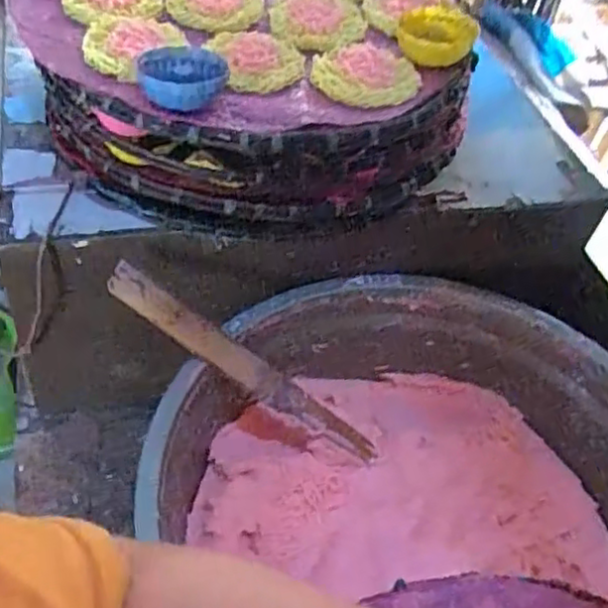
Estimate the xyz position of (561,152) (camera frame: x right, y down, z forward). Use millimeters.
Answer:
(243, -144, 679)

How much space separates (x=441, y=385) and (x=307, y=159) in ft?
0.966

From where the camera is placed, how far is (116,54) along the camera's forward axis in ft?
1.581

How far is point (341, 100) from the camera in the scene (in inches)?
19.41

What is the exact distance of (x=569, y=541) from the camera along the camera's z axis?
0.573m

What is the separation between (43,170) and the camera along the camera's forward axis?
0.547 m

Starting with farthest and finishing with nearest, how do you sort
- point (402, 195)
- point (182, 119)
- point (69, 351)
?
point (69, 351)
point (402, 195)
point (182, 119)

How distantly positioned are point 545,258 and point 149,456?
1.286 ft

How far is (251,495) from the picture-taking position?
547 mm

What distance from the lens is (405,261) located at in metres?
0.620

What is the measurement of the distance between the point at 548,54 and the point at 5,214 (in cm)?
87.6

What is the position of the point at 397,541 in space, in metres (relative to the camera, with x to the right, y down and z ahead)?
(0.073, 0.186, 0.546)

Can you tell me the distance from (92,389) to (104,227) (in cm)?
20.3

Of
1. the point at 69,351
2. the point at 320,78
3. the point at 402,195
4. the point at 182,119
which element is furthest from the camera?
the point at 69,351

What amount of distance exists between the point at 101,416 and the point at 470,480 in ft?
1.145

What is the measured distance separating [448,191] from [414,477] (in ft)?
0.782

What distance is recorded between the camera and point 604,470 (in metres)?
0.598

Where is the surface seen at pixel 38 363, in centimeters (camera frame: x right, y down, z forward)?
(-25.1, 5.6, 63.2)

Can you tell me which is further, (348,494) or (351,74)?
(348,494)

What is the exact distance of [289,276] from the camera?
585 millimetres

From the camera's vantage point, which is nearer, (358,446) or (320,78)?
(320,78)

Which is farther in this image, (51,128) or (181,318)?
(51,128)

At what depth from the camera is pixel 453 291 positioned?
0.620 m
